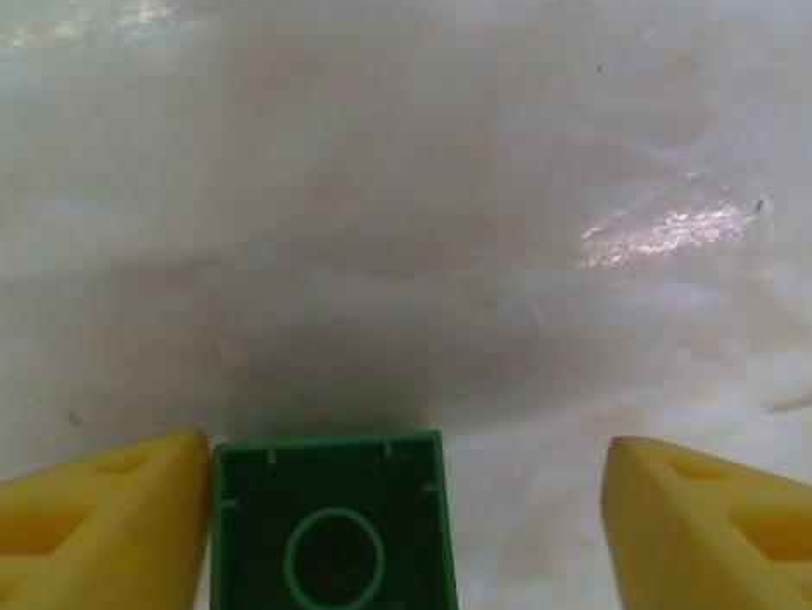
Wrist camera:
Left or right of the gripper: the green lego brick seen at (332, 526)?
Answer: Left.
